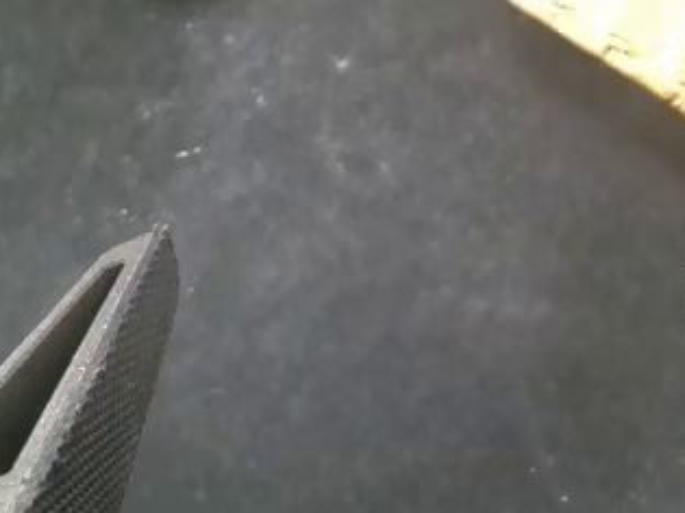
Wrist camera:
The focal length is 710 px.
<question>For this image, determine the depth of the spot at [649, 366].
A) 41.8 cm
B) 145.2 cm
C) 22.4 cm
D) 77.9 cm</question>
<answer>C</answer>
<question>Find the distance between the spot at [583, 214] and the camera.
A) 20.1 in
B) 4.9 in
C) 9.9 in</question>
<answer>C</answer>
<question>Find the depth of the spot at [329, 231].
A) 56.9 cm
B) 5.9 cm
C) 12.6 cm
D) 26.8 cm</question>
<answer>D</answer>
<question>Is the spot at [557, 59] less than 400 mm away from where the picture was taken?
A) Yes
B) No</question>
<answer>A</answer>
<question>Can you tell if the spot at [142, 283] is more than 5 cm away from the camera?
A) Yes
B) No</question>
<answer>A</answer>
